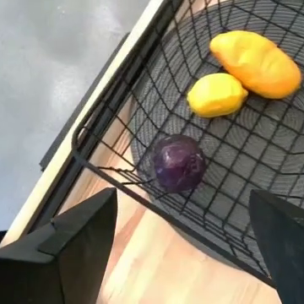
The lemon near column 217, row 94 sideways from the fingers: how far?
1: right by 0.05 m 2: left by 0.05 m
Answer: 1
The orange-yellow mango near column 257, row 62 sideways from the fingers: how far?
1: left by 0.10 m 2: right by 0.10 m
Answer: 2
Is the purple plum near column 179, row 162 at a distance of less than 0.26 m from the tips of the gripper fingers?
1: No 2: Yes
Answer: 2
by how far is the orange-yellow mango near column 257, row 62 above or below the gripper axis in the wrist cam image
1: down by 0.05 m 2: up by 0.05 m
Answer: 2
